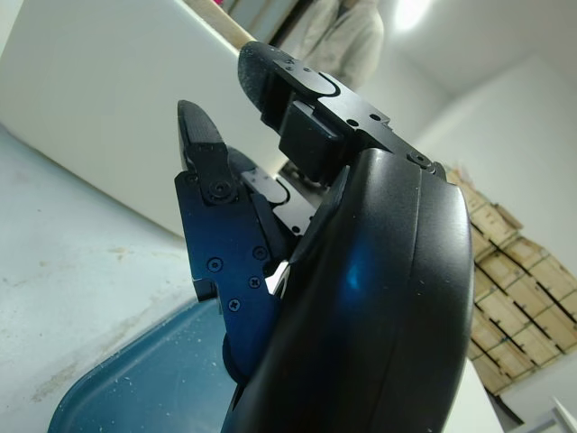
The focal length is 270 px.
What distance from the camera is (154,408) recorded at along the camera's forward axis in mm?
141

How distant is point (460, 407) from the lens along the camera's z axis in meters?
0.45

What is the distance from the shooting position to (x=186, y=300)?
0.22 m

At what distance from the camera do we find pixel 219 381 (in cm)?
18.4

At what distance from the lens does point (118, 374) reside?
13.9 cm

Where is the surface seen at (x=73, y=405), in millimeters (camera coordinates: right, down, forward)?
(-88, 83, 114)

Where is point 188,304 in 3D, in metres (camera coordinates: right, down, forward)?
(-0.071, 0.073, 0.214)

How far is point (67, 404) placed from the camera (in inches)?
4.34

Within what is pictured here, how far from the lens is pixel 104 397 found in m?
0.13

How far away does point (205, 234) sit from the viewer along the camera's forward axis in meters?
0.08

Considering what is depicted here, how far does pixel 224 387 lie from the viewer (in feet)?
0.60
